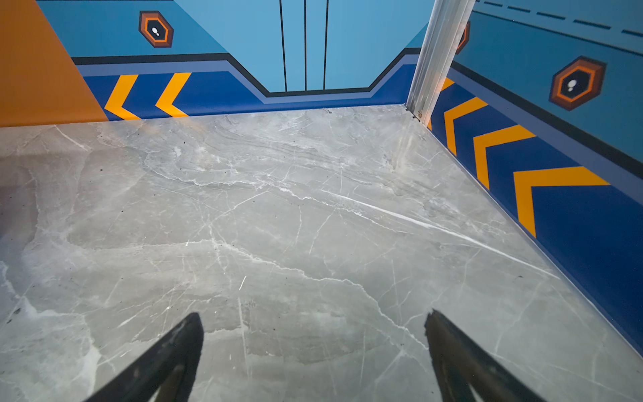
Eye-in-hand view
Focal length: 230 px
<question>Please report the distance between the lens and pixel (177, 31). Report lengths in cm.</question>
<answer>32.7</answer>
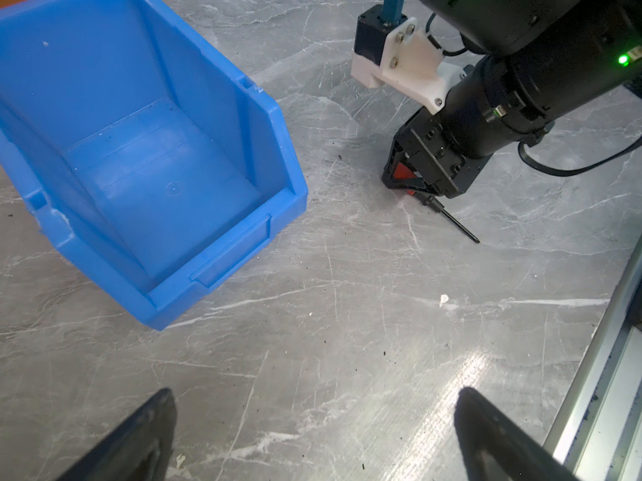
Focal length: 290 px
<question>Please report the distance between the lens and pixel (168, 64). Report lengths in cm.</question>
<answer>28.5</answer>
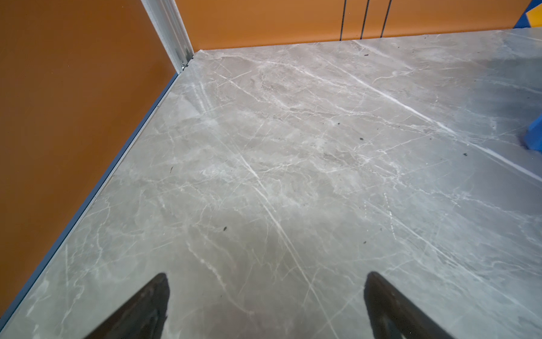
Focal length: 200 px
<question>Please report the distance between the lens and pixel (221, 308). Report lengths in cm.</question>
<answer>15.6</answer>
